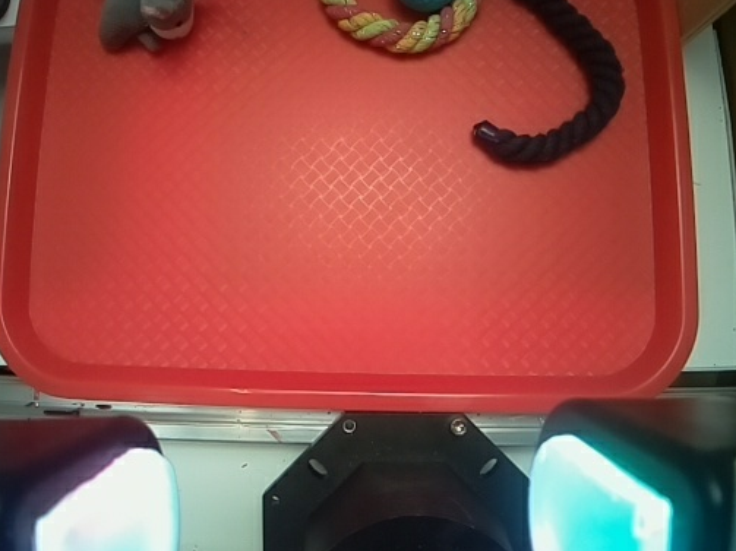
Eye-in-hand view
Measured in 3D, the distance from pixel x=142, y=272 to pixel x=288, y=173 is 11 centimeters.
Along the camera's viewing axis, pixel x=142, y=272 is 30 centimeters out.
The z-distance from the camera to pixel x=626, y=351 is 31 centimeters.
Between pixel x=704, y=190 and pixel x=274, y=336, the distance is 30 centimeters.
The scene depth at pixel x=704, y=190 is 32 centimeters.
The distance from the camera to pixel x=296, y=193 is 30 centimeters.
Relative to the camera, pixel x=288, y=173 sits at a depth of 30 centimeters.
